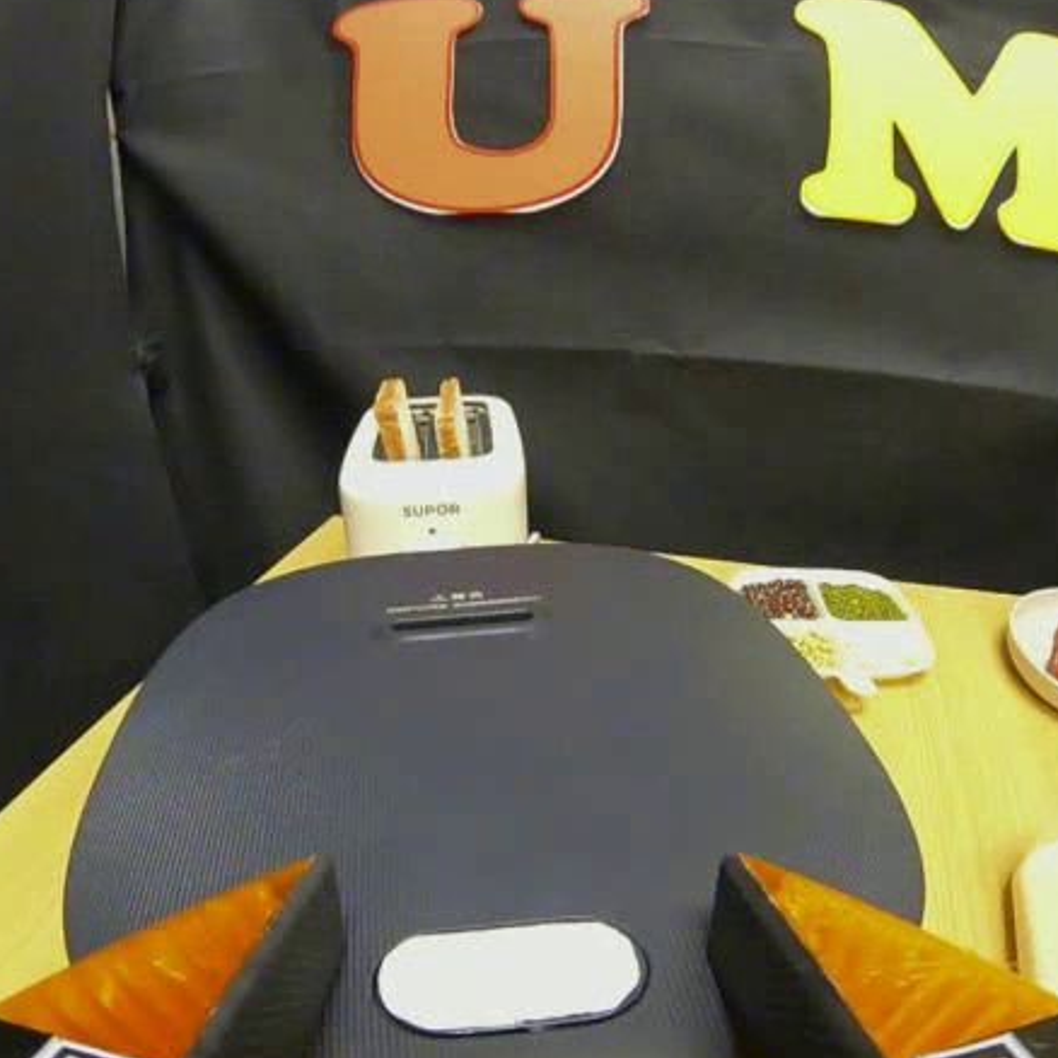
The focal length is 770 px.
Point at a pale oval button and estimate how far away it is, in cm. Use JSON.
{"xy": [508, 977], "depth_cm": 12.8}
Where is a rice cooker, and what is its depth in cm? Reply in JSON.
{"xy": [493, 829], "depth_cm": 16.4}
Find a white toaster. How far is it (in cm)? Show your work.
Location: (431, 479)
Opposite edges: (338, 481), (526, 466)
Span in pixels = √((526 − 338)² + (481 − 466)²) = 189 px
True span ≈ 12.7 cm
Distance from the camera = focal length × true span ÷ span in pixels = 770 × 12.7 ÷ 189 = 51.7 cm
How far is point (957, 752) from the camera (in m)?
0.461
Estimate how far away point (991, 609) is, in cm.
63.6
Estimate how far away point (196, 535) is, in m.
0.945
